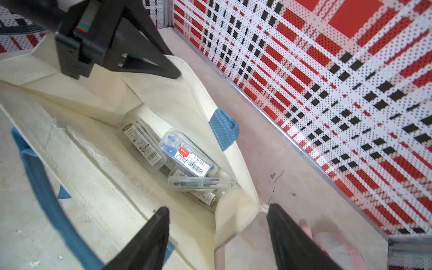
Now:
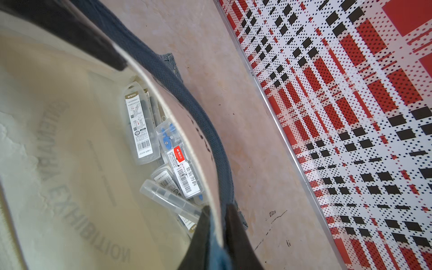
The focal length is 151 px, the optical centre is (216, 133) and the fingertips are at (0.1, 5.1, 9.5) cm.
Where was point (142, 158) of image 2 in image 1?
[155, 165]
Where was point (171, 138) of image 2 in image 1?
[172, 146]
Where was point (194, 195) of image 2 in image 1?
[207, 172]
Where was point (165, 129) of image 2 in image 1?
[165, 142]
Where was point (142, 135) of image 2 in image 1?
[148, 150]
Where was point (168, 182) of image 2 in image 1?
[183, 173]
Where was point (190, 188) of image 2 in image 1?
[202, 169]
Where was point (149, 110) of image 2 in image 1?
[145, 133]
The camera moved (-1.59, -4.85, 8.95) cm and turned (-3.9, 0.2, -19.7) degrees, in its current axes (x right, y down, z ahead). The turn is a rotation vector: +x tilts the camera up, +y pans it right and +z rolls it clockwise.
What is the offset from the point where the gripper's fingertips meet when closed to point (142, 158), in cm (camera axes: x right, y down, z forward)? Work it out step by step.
Match in image 1: (155, 165)
Lens distortion: small
Without the rotation = (155, 165) rotated by (3.9, -0.2, 19.7) degrees = (149, 132)
Disparity in y = 132 - 158 = -26 px
Pixels from centre = 132 - 133 = -1 px
Depth = (focal length * move down - pixels from centre * move ahead) / disparity = (151 * (-4.85) - (-1) * 8.95) / (-26) = (-732.35 - (-8.95)) / (-26) = -723.4 / (-26) = 27.8 cm
Right of the camera: about -13.7 cm
Down from the camera: about 4.3 cm
From the fingertips = (right, down, depth) - fingertips = (-13.7, 4.3, 27.8) - (0.1, 5.1, 9.5) = (-13.8, -0.8, 18.3) cm
Between the fingers? no
